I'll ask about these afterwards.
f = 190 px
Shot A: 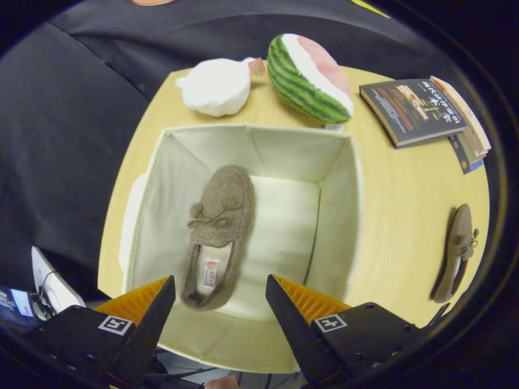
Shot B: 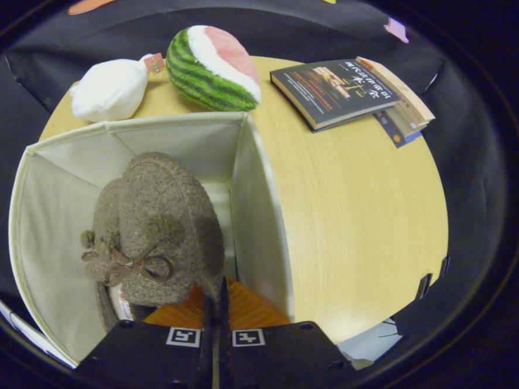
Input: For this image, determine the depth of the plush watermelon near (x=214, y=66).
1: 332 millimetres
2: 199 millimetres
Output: 2: 199 millimetres
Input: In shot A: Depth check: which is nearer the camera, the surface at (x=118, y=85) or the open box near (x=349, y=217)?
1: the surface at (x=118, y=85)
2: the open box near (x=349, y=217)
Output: 2: the open box near (x=349, y=217)
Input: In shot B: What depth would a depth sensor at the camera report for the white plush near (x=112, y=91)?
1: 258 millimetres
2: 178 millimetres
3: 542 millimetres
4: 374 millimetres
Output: 2: 178 millimetres
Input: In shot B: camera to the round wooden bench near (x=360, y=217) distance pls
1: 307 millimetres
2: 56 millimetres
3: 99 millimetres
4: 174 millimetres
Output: 1: 307 millimetres
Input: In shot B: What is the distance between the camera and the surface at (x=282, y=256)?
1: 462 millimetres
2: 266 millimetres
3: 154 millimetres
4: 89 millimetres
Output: 4: 89 millimetres
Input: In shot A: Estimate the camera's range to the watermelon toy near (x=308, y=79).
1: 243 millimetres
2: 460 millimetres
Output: 1: 243 millimetres
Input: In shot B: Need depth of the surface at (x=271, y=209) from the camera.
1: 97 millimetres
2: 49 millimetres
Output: 1: 97 millimetres
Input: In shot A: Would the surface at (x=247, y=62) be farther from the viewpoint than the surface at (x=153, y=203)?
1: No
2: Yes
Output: 2: Yes
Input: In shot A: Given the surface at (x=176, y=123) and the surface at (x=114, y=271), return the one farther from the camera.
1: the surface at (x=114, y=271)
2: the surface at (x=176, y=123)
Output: 2: the surface at (x=176, y=123)
